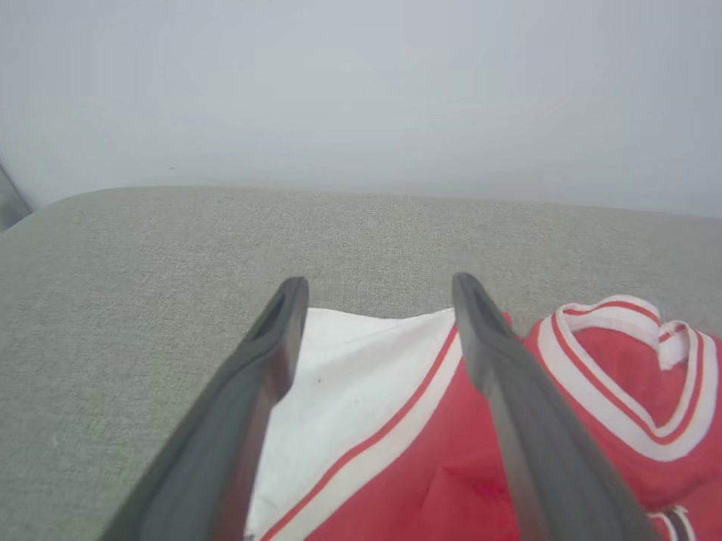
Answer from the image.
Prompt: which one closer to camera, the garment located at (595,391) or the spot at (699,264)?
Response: The closer one is the garment located at (595,391).

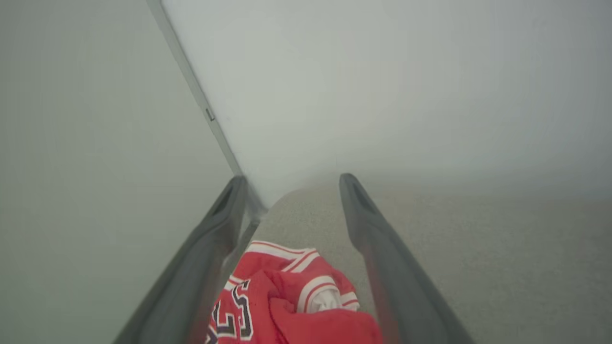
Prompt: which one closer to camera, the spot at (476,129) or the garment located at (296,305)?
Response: The closer one is the garment located at (296,305).

